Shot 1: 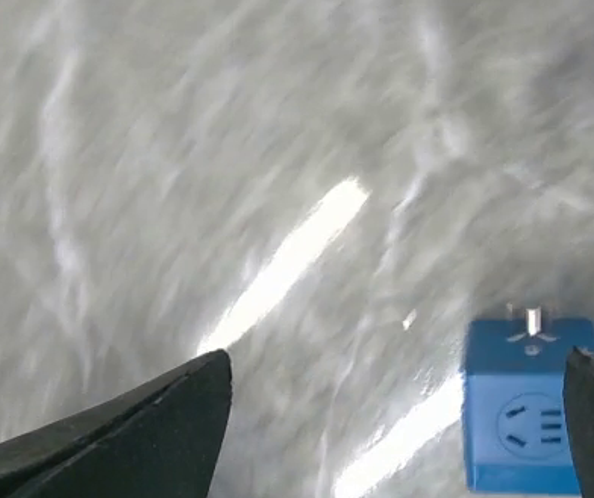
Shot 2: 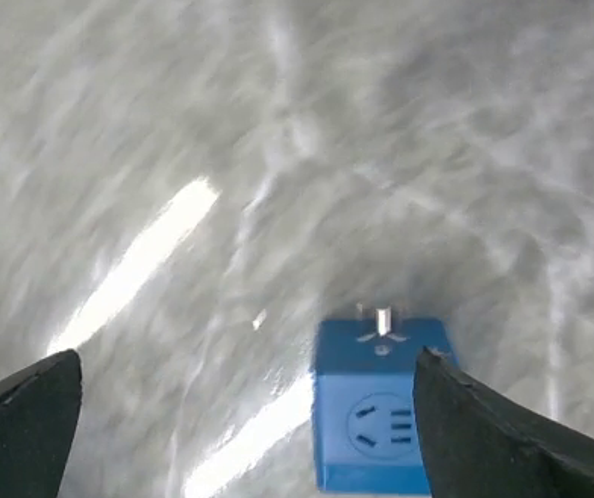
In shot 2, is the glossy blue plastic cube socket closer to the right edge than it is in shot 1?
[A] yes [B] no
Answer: B
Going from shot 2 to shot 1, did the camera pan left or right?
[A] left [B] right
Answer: A
